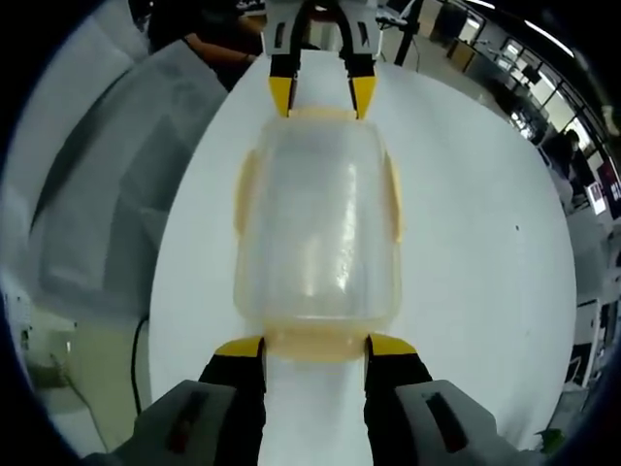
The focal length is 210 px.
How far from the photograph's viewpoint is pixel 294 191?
0.19 metres

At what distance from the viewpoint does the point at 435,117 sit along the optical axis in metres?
0.32

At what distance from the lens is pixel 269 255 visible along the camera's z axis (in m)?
0.17

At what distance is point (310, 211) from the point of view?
7.14 inches

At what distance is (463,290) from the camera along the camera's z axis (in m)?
0.21

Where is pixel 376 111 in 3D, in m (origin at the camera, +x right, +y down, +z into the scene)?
(0.113, -0.227, 0.303)

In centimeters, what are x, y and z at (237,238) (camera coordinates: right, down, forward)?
(-8.4, 0.0, 21.6)

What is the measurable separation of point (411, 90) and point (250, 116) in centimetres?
37.6

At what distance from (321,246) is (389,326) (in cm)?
11.8

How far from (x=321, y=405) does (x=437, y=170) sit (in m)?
0.36

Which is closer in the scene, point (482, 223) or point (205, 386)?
point (205, 386)

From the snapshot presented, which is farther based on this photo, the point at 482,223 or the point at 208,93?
the point at 208,93

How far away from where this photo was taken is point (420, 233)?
0.23 metres

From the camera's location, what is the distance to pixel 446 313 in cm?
20.2

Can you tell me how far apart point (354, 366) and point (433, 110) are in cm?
49.7

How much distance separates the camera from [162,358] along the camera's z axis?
0.16 m

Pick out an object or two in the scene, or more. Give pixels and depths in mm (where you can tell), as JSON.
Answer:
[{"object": "white table", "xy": [485, 243], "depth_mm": 237}, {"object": "grey mesh chair", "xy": [107, 194]}, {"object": "clear plastic food container", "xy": [318, 223]}, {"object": "latch", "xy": [315, 346]}]

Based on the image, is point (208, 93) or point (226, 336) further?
point (208, 93)
